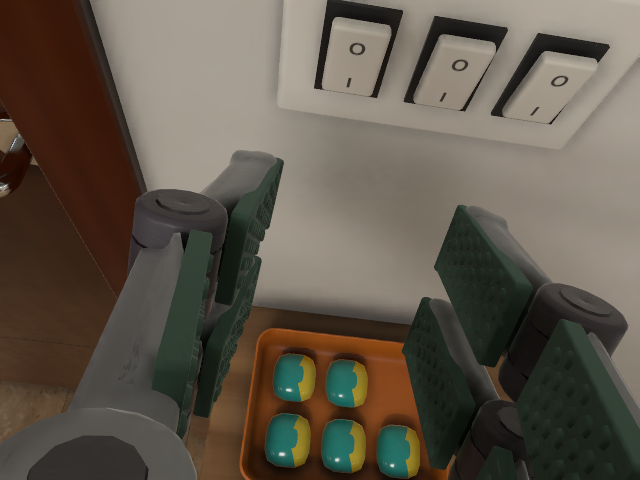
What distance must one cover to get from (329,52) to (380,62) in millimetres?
20

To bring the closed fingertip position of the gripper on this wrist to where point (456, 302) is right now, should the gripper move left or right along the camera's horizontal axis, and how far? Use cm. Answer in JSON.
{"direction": "right", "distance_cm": 2.6}

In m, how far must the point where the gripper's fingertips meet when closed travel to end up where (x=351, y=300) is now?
0.308

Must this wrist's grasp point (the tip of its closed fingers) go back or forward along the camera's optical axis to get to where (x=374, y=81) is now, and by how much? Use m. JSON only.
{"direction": "forward", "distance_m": 0.075}

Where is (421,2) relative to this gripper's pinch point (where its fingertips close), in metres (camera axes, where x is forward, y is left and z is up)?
(0.051, -0.029, 0.099)

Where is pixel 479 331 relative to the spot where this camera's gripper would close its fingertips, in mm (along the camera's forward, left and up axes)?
(-23, -26, -6)

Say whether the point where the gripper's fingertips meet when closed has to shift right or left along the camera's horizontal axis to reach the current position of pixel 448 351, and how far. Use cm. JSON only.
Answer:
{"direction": "right", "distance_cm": 2.5}

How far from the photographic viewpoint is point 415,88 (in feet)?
0.693

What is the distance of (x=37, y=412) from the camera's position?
120.6cm

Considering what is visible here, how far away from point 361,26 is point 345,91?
0.034 metres

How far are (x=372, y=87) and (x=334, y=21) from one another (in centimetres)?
3.5

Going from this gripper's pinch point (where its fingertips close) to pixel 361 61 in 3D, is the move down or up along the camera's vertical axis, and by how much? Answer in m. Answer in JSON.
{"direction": "up", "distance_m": 0.083}

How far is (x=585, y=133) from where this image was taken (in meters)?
0.238

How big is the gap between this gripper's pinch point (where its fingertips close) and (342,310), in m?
0.330

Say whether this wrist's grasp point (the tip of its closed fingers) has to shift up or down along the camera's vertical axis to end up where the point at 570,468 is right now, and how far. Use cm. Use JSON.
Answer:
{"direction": "down", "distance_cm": 1.8}

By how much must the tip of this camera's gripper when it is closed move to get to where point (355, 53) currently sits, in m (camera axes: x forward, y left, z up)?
(0.061, -0.006, 0.084)

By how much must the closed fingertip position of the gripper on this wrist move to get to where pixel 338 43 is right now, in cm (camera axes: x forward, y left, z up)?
(5.7, 0.0, 8.7)

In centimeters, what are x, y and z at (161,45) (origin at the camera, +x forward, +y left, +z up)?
(21.3, 6.8, 8.4)

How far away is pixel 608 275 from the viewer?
1.175ft

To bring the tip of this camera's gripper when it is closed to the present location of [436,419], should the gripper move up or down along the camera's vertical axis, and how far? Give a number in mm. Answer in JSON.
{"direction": "down", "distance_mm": 29}
